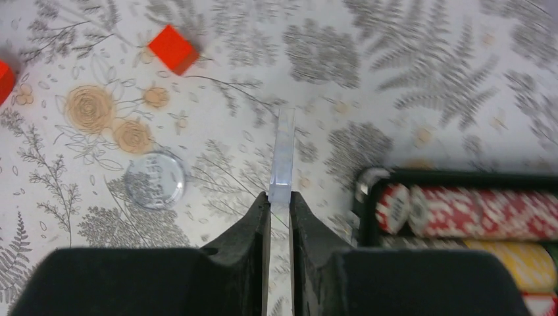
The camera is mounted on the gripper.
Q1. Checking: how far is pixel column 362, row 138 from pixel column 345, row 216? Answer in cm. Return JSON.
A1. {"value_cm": 7.2}

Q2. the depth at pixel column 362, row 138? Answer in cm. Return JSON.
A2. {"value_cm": 25.1}

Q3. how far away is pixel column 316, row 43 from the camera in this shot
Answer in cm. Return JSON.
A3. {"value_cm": 23.9}

